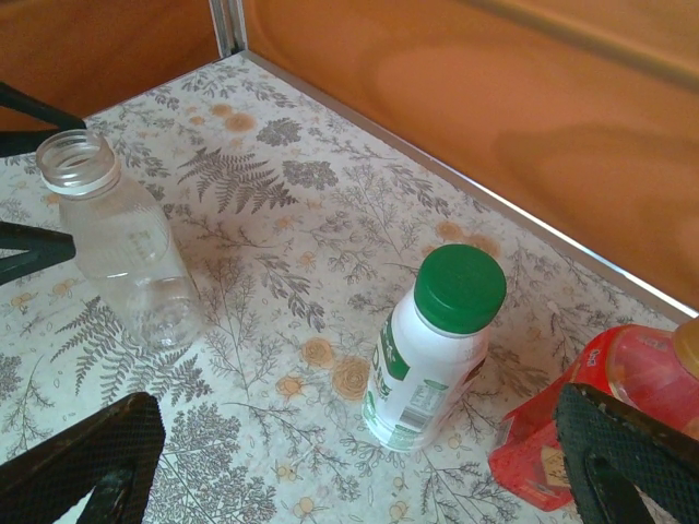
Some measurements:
Input: Suppose the red bottle at (647, 366) and the white bottle at (433, 338) trade spots. Would the red bottle at (647, 366) then be the one farther left in the image?
Output: yes
Input: In the camera view, is neither 'the gripper is left of the red bottle at (647, 366)' nor 'the red bottle at (647, 366) is right of the gripper' false?
Output: yes
Input: Printing this photo line by line beginning at the top, would the red bottle at (647, 366) start printing later than the green cap at (460, 284)?
Output: yes
Input: To centre the green cap at (460, 284) in the next shot, should the wrist yaw right or left?
Output: right
